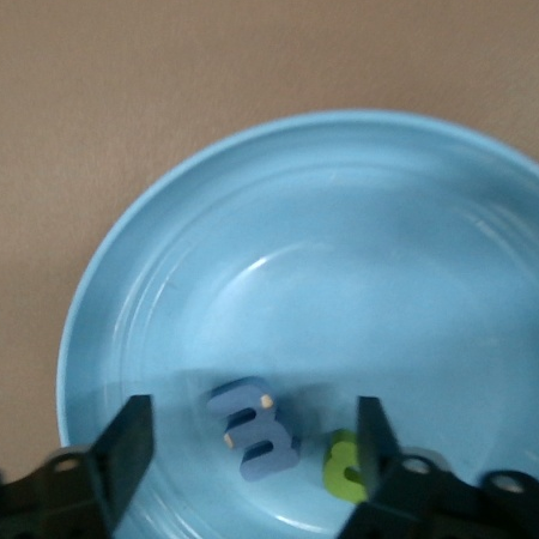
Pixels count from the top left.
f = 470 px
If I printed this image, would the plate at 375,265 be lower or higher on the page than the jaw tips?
In the image, the plate at 375,265 appears higher than the jaw tips.
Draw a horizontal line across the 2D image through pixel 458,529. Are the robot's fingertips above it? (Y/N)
Y.
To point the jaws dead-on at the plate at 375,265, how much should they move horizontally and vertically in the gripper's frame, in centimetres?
You'd move 4.4 cm right and 5.9 cm up.
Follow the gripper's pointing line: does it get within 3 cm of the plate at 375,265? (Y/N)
N
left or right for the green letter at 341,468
My answer: right.
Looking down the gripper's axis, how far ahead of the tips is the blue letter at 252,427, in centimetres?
The blue letter at 252,427 is 0.6 cm ahead.
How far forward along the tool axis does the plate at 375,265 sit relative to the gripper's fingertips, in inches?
About 0.3 in, forward only.
